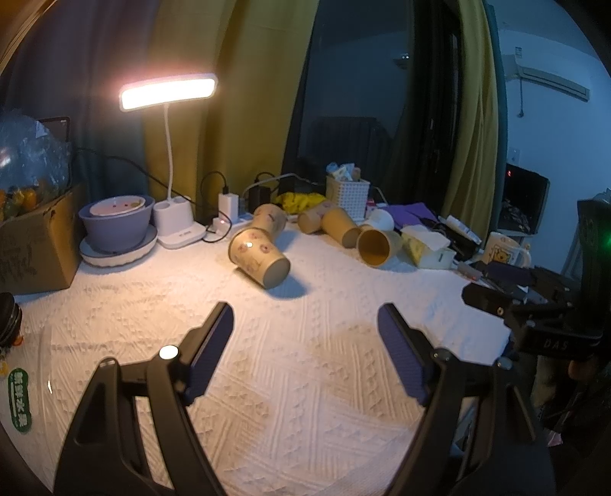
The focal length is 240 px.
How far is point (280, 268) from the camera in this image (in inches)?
13.09

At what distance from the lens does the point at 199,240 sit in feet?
1.499

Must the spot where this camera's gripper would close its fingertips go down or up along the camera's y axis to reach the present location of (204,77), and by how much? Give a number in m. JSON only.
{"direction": "up", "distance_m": 0.290}

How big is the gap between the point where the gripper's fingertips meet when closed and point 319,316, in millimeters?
177

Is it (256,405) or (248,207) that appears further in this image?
(248,207)

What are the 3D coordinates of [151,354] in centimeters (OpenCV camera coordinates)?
(-16.3, 11.4, 19.1)

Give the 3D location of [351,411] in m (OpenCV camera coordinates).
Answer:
(0.044, 0.151, 0.174)

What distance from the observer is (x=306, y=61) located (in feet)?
1.715

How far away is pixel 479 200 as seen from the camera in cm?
100.3

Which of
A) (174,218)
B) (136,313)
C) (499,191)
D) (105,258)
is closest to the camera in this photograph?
(136,313)

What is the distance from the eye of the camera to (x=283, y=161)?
0.619m

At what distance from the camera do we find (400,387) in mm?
198

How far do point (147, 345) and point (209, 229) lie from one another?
1.118 ft

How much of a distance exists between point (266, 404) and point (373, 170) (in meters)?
1.027

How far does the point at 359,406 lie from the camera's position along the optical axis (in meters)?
0.179

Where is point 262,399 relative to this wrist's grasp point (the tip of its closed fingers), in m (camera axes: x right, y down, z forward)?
(-0.038, 0.104, 0.048)

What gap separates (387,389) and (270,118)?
0.564 metres

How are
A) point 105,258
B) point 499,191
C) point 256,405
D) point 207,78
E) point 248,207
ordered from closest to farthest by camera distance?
point 256,405
point 207,78
point 105,258
point 248,207
point 499,191

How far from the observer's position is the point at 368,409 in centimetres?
17.4

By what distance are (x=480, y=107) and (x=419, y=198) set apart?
690mm

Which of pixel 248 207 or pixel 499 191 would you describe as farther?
pixel 499 191

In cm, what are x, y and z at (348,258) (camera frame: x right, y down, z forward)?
(8.7, 2.1, 45.7)

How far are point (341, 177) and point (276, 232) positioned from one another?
0.283 metres

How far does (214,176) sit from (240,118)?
0.146m

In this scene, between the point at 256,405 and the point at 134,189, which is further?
the point at 134,189

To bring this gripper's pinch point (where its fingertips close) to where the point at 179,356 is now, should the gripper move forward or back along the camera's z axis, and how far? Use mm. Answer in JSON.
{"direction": "back", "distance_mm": 62}

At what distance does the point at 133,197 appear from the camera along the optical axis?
0.381 meters
